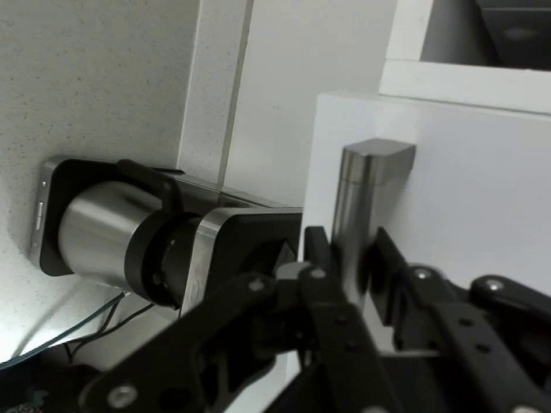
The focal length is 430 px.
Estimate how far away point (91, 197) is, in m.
0.595
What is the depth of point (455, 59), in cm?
27.4
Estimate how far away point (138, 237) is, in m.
0.538
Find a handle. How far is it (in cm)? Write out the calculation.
Position in the image: (162, 187)
Opposite edges: (127, 159), (183, 207)
Size in pixels = √((183 − 127)² + (207 − 159)²) = 74 px
Actual size ≈ 10.4 cm
Depth = focal length × actual size ÷ size in pixels = 430 × 10.4 ÷ 74 = 60.4 cm
